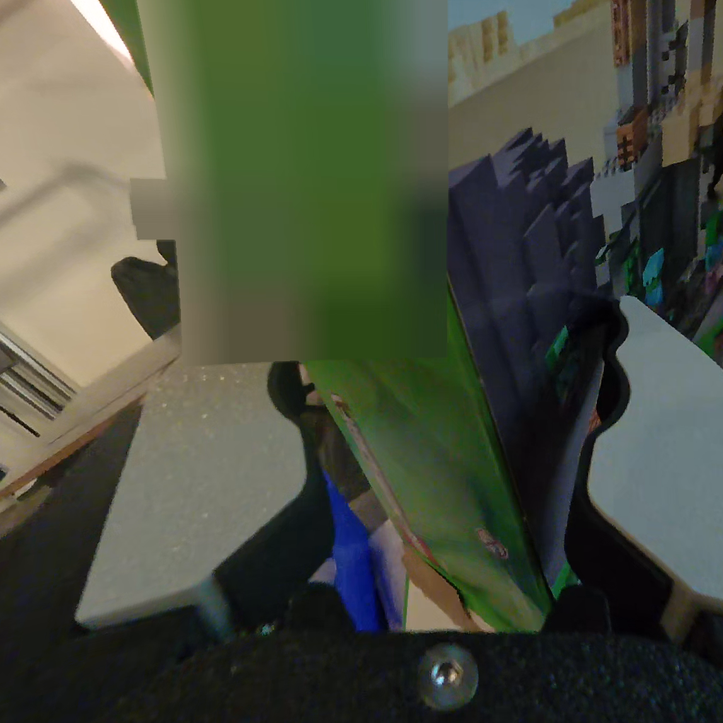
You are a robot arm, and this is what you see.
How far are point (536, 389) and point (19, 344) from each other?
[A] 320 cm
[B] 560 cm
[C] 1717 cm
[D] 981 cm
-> B
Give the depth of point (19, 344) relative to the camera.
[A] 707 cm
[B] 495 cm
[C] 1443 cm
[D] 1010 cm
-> B
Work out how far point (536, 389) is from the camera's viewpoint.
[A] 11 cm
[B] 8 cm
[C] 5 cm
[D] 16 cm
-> A
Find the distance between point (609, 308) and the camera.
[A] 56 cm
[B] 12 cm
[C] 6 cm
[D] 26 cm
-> B
